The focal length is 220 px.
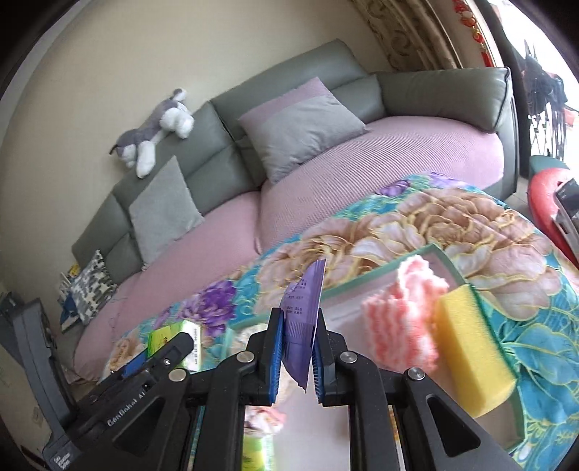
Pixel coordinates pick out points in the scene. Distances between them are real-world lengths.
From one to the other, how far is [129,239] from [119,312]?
48.1 centimetres

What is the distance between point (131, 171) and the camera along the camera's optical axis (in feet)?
3.153

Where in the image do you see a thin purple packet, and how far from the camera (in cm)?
(304, 319), 10.3 cm

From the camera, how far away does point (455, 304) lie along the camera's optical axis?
12.2 cm

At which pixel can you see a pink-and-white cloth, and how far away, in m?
(401, 314), 0.148 m

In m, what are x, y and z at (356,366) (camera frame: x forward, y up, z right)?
(0.070, -0.039, 0.022)

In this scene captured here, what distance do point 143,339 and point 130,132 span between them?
1182mm

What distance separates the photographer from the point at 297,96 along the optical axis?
72.0cm

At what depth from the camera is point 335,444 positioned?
0.151 meters

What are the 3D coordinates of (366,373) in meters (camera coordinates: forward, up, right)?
(0.065, -0.040, 0.025)

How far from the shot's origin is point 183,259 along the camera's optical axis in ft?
2.211

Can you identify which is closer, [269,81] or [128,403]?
[128,403]

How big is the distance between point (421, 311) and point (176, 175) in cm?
105.5

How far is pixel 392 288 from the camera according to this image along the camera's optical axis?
0.596 feet

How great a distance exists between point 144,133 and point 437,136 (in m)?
1.330

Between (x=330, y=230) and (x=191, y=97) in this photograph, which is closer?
(x=330, y=230)

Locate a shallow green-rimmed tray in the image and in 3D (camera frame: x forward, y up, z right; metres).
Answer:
[449,265], at (0.194, -0.010, 0.165)

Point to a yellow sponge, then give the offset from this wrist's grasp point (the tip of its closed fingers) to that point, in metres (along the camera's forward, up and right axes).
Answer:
(470,348), offset (-0.030, -0.023, 0.113)

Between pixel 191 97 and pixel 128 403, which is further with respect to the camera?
pixel 191 97

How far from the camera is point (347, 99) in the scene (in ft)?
2.642

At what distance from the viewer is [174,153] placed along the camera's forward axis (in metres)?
0.903
